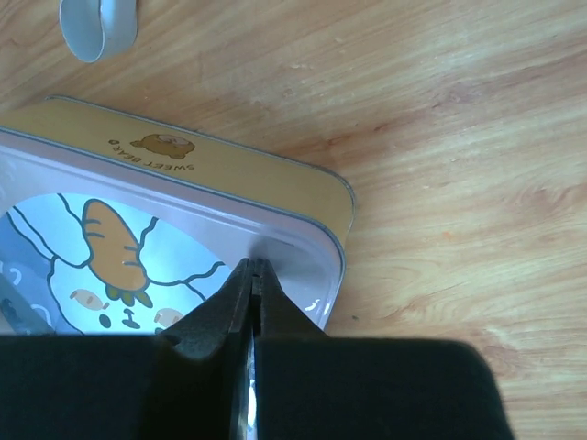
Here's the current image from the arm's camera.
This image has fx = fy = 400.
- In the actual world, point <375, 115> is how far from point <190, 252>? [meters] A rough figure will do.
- 0.10 m
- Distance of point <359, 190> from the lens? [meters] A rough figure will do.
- 0.19 m
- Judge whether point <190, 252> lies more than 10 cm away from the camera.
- yes
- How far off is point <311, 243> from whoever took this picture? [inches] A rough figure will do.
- 6 in
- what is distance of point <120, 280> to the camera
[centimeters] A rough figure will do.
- 18 cm
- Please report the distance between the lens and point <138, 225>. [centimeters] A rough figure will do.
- 16 cm
